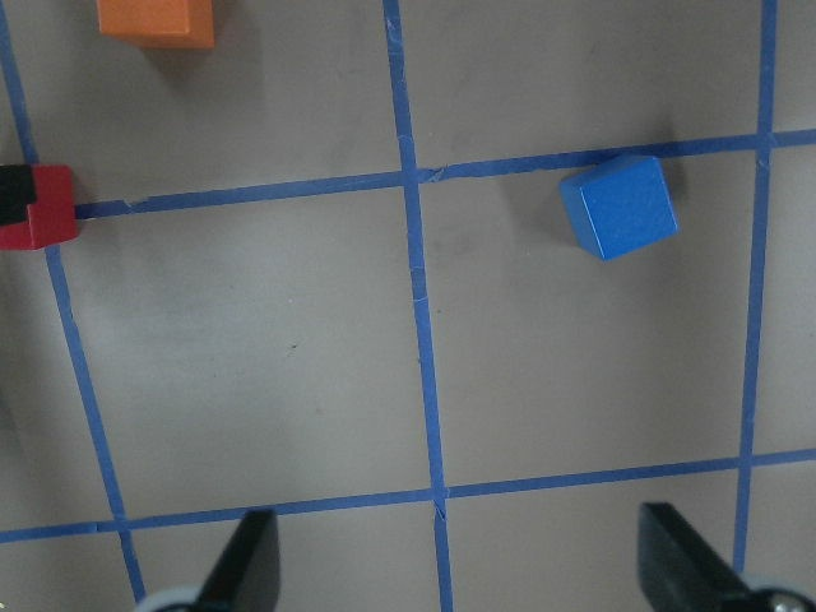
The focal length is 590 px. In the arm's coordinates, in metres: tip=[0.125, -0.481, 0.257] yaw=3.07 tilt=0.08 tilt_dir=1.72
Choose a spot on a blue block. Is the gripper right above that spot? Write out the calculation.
Blue block: pixel (619, 203)
Going straight down, the gripper lands at: (420, 315)
Error right in the image ~ 0.118 m
Error up in the image ~ 0.077 m
Image right, in the arm's axes = (cos(yaw), sin(yaw)) = (cos(3.07), sin(3.07)) = (-0.997, 0.072)
Image up, in the arm's axes = (-sin(yaw), cos(yaw)) = (-0.072, -0.997)
Move = error right * image right + error up * image up = 0.118 * (-0.997, 0.072) + 0.077 * (-0.072, -0.997) = (-0.123, -0.068) m
New position = tip + move = (0.125, -0.481) + (-0.123, -0.068) = (0.002, -0.549) m
Length of the move = sqrt((-0.123)**2 + (-0.068)**2) = 0.141 m
Lined up (within 0.02 m)? 0.141 >= 0.02, so no
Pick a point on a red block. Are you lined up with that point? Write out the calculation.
Red block: pixel (52, 216)
Going straight down, the gripper lands at: (420, 315)
Error right in the image ~ -0.231 m
Error up in the image ~ 0.078 m
Image right, in the arm's axes = (cos(yaw), sin(yaw)) = (cos(3.07), sin(3.07)) = (-0.997, 0.072)
Image up, in the arm's axes = (-sin(yaw), cos(yaw)) = (-0.072, -0.997)
Move = error right * image right + error up * image up = -0.231 * (-0.997, 0.072) + 0.078 * (-0.072, -0.997) = (0.225, -0.094) m
New position = tip + move = (0.125, -0.481) + (0.225, -0.094) = (0.350, -0.575) m
Length of the move = sqrt(0.225**2 + (-0.094)**2) = 0.244 m
Lined up (within 0.02 m)? 0.244 >= 0.02, so no
